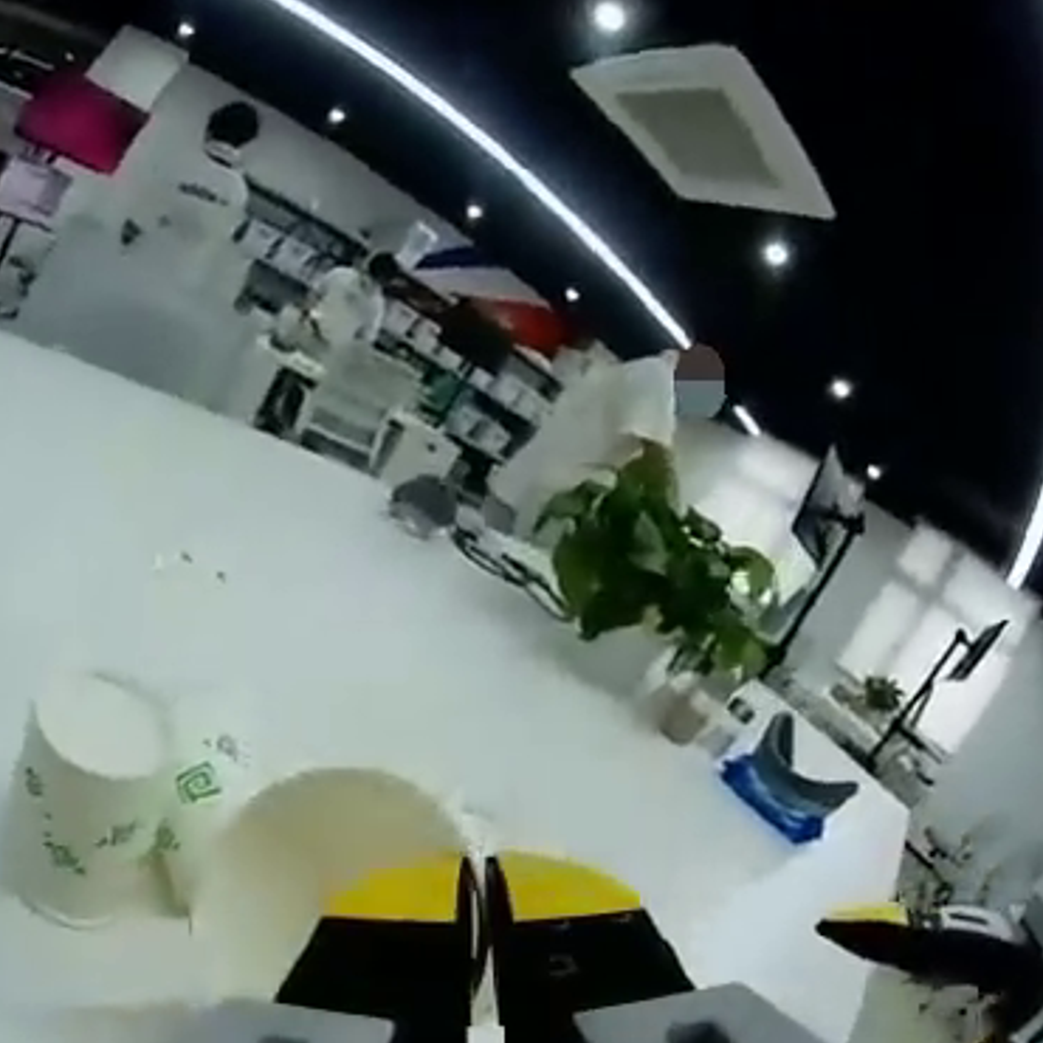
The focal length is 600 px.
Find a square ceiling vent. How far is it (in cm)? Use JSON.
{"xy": [694, 108], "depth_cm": 167.2}
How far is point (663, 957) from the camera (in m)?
0.066
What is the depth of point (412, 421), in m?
3.230
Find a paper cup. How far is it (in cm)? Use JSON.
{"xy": [94, 751], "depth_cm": 15.6}
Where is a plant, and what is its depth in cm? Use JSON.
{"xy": [638, 559], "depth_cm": 72.7}
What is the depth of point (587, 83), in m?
1.909
